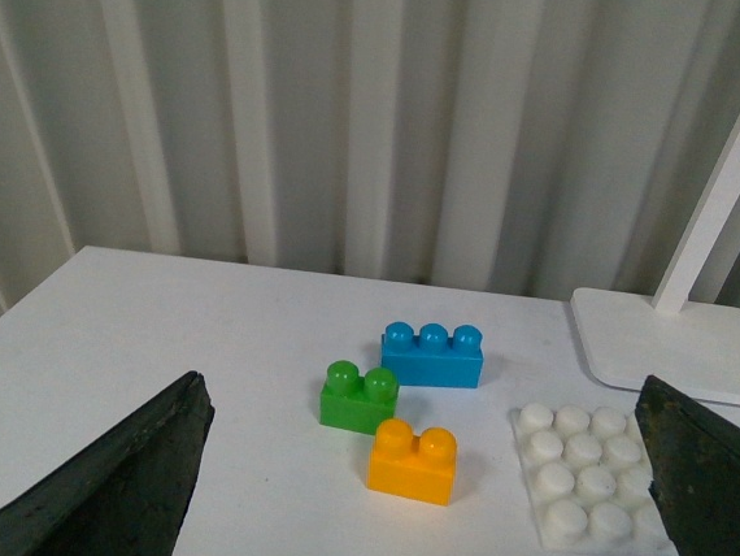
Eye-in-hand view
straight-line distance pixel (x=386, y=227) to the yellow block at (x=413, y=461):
0.351 m.
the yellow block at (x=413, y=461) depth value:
0.383 m.
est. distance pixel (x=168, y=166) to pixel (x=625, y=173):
0.565 m.
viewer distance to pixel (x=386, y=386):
0.425 m.
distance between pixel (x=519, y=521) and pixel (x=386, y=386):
0.145 m.
